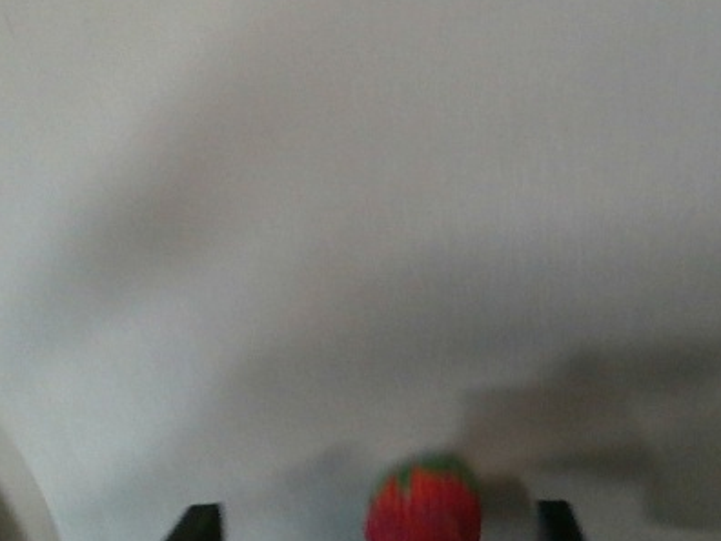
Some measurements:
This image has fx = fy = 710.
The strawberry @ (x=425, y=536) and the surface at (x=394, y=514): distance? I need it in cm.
They're about 1.1 cm apart.
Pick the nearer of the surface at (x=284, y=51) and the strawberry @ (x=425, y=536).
The strawberry @ (x=425, y=536) is the nearer one.
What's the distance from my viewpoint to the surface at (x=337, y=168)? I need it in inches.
Close to 8.0 in.
